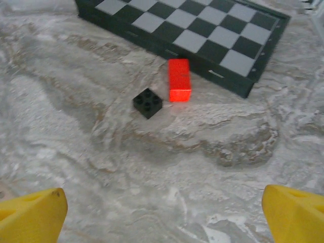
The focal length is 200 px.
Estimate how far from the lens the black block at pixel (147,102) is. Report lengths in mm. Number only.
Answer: 276
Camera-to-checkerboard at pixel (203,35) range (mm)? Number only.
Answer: 315
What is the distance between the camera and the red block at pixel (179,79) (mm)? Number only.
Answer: 284
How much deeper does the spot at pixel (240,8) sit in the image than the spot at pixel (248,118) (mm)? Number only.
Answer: 63
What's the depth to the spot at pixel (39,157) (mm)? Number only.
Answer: 253
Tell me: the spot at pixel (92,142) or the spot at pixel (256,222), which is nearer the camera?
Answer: spot at pixel (256,222)
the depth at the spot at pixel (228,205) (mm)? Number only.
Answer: 234
